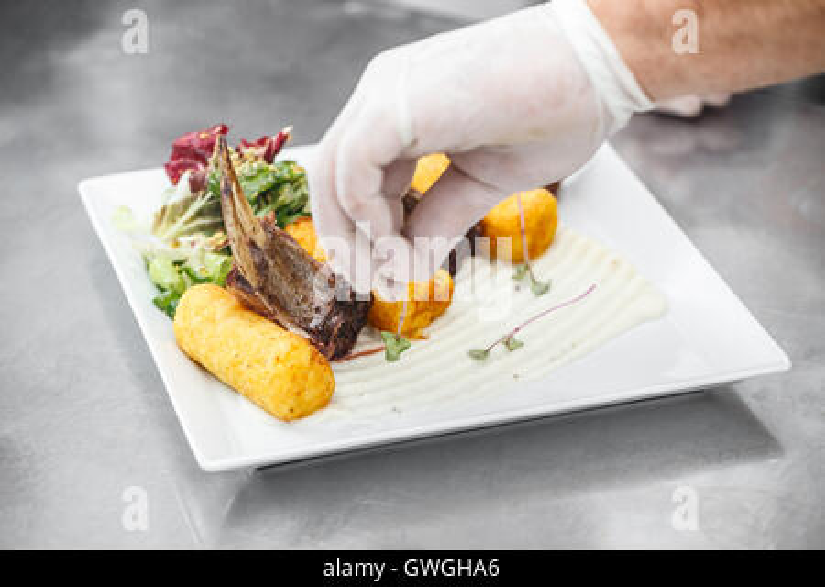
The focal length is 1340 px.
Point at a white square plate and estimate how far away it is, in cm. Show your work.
Position in the image: (580, 384)
Endpoints: (151, 351), (750, 318)
Size in the image = sqrt((750 - 151)^2 + (351 - 318)^2) = 600 px
Actual size: about 25.1 cm
Distance from the camera = focal length * actual size / size in the image = 1340 * 25.1 / 600 = 56.1 cm
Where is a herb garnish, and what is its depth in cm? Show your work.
Position in the image: (510, 334)
Endpoints: (473, 358), (594, 287)
Size in the image = sqrt((594 - 473)^2 + (358 - 287)^2) = 140 px
Actual size: about 5.9 cm
Distance from the camera = focal length * actual size / size in the image = 1340 * 5.9 / 140 = 56.5 cm
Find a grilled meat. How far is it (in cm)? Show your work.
Position in the image: (286, 274)
Endpoints: (217, 145), (349, 351)
Size in the image = sqrt((349 - 217)^2 + (351 - 145)^2) = 245 px
Actual size: about 10.1 cm
Distance from the camera = focal length * actual size / size in the image = 1340 * 10.1 / 245 = 55.2 cm
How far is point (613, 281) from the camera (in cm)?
60.1
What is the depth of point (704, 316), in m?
0.580
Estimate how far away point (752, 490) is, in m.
0.519
